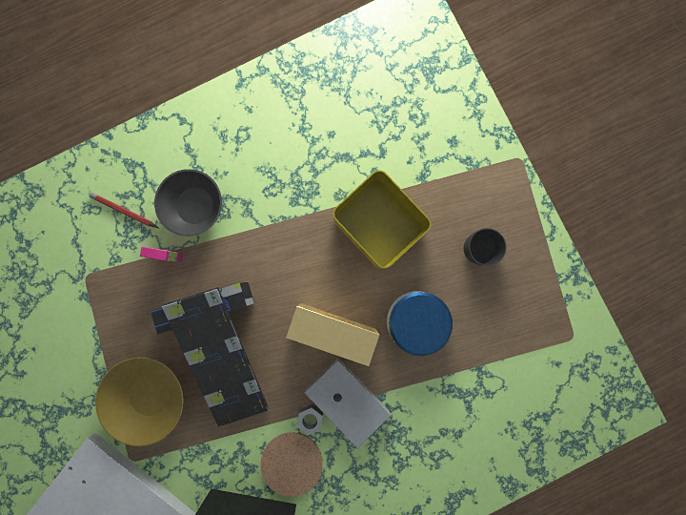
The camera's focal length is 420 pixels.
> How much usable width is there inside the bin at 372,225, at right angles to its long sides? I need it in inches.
3.4
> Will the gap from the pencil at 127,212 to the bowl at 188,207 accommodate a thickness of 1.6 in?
no
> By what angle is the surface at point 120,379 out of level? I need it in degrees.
43
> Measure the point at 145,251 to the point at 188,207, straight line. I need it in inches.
3.5
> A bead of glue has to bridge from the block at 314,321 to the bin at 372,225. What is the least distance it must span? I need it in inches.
3.2
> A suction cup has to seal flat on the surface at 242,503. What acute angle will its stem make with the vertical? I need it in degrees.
90
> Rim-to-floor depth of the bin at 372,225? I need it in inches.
2.0
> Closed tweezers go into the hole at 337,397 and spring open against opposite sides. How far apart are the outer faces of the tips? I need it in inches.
0.5
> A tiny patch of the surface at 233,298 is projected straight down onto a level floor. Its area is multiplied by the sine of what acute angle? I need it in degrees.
90
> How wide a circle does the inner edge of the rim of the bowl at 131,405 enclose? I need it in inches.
4.4
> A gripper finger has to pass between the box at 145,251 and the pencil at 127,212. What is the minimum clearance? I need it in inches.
1.1
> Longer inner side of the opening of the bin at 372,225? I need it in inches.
4.0
